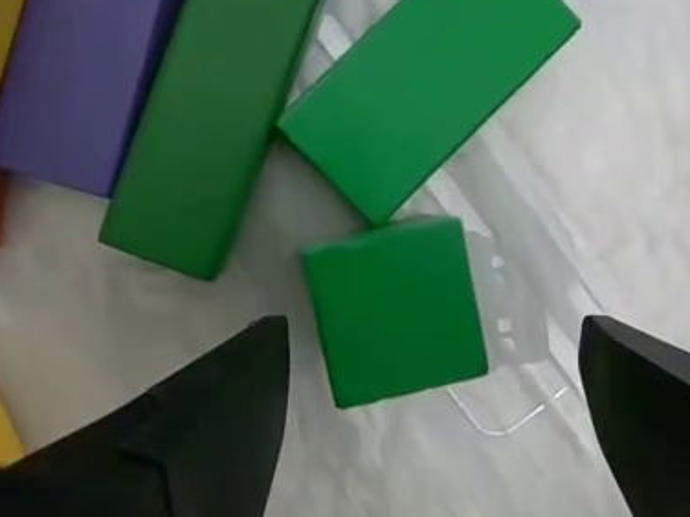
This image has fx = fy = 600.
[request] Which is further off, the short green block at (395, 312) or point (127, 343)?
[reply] Point (127, 343).
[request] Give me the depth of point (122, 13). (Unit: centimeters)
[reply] ~12.3 cm.
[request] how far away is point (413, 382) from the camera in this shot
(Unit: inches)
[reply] ~4.8 in.
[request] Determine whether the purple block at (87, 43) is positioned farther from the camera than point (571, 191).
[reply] No.
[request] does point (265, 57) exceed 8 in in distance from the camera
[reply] No.
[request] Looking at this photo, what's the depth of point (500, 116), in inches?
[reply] ~6.0 in.
